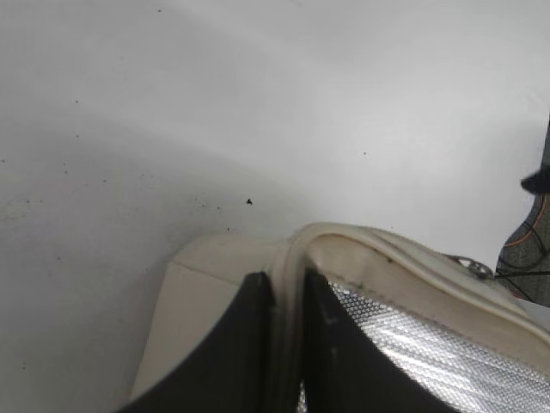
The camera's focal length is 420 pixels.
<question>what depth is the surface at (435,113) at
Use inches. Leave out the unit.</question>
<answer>12.4</answer>
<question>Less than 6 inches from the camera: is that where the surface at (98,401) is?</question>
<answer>No</answer>
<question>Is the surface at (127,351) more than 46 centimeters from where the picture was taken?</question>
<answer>No</answer>
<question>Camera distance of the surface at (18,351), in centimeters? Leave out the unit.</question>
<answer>21.3</answer>
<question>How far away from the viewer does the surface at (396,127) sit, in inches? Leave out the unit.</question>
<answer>11.9</answer>
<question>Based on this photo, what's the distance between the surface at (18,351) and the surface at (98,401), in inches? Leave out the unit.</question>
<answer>1.9</answer>
